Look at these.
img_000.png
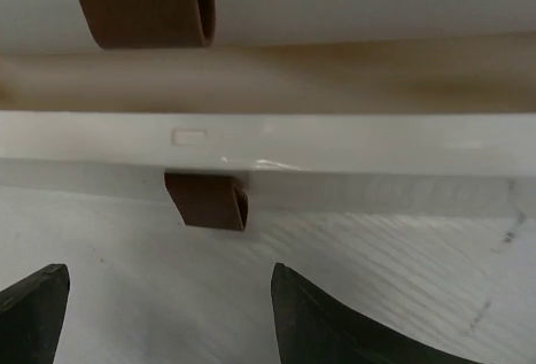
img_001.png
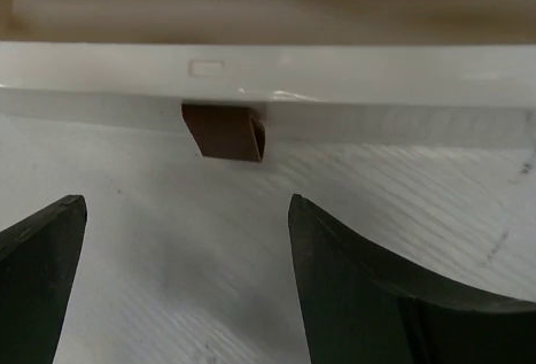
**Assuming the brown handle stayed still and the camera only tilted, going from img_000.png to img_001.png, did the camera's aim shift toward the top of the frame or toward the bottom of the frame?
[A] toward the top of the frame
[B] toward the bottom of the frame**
B

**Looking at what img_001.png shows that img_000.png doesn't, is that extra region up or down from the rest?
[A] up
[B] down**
B

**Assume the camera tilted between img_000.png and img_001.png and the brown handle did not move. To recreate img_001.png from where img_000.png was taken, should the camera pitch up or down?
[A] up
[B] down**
B

